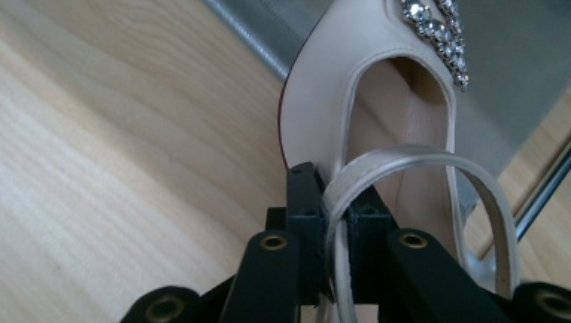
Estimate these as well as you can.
Please report the distance between the lens and the spot at column 8, row 24. A rough figure will do.
Answer: approximately 7in
the spot at column 36, row 271 or the spot at column 413, row 231 nearer to camera
Answer: the spot at column 413, row 231
how far away is the spot at column 79, row 103 from the camera in this shot
A rough figure will do.
Answer: approximately 7in
Taking 4.5in as the threshold, is the spot at column 76, row 232 beyond it from the camera?
Answer: yes
For this image, determine the depth of the spot at column 6, row 55. A rough figure will do.
Answer: approximately 7in
